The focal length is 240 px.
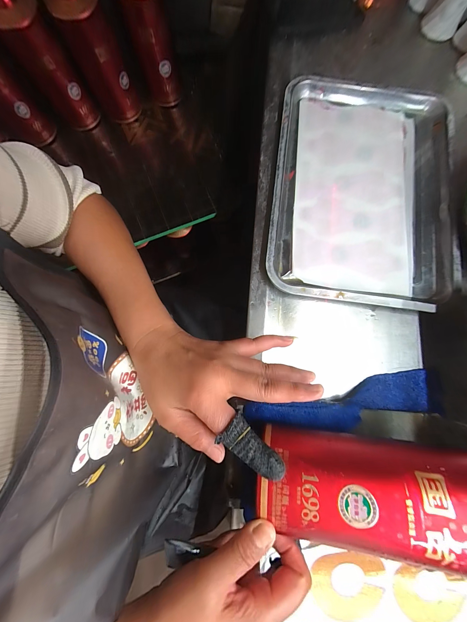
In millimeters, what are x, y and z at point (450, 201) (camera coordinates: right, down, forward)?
(311, -158, 325)

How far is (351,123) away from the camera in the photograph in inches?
13.84

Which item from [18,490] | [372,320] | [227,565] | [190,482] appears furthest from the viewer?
[190,482]

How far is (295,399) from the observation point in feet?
0.637

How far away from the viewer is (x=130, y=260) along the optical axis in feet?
0.889

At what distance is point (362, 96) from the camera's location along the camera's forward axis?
0.357 m

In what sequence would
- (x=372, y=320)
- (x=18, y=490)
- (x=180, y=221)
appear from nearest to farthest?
(x=18, y=490) → (x=372, y=320) → (x=180, y=221)

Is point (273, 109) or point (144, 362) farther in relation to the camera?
point (273, 109)

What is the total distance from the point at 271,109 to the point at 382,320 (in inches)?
14.01

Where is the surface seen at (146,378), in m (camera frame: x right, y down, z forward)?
(-0.077, 0.060, 0.214)

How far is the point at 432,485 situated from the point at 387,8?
2.336ft

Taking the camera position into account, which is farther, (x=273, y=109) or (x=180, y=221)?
(x=180, y=221)

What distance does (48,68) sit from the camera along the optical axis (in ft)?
1.420

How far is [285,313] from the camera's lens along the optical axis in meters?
0.316

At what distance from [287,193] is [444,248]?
23.1 centimetres

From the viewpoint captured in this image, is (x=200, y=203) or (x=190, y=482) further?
(x=200, y=203)

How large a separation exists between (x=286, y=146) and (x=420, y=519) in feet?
1.403

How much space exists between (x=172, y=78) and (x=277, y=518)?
73.8 cm

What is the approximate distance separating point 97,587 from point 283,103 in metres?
0.548

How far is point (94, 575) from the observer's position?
0.506 ft

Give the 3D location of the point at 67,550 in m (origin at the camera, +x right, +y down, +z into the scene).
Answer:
(-0.105, 0.152, 0.156)

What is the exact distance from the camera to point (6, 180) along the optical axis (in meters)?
0.197

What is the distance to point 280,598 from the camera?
0.176 metres
